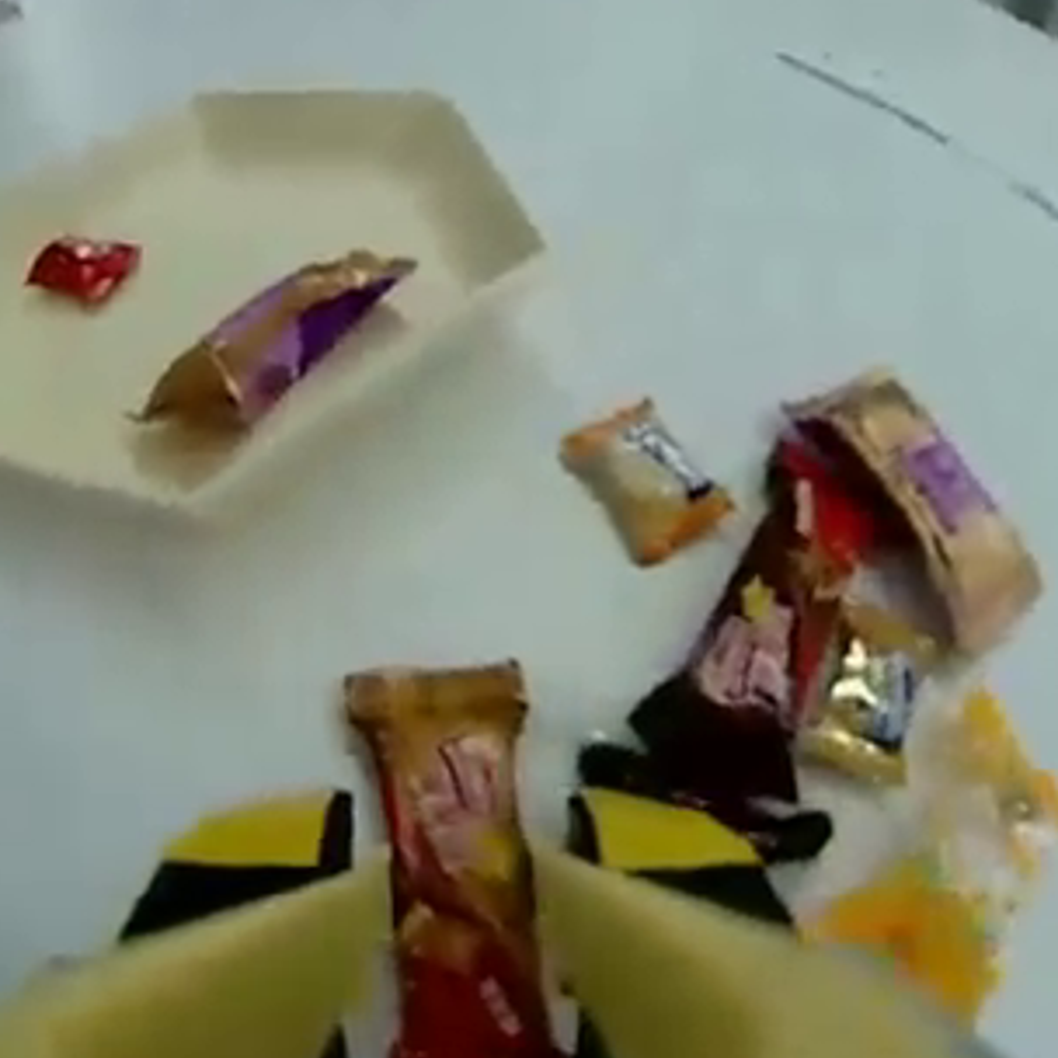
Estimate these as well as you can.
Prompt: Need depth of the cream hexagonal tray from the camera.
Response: Approximately 0.278 meters.

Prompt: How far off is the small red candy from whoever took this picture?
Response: Estimated at 0.229 meters.

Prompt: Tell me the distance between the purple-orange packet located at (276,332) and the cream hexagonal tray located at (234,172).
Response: roughly 0.136 meters

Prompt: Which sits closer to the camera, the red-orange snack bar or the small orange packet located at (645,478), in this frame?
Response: The red-orange snack bar is nearer.

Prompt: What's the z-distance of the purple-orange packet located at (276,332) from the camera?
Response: I'd estimate 0.186 meters.

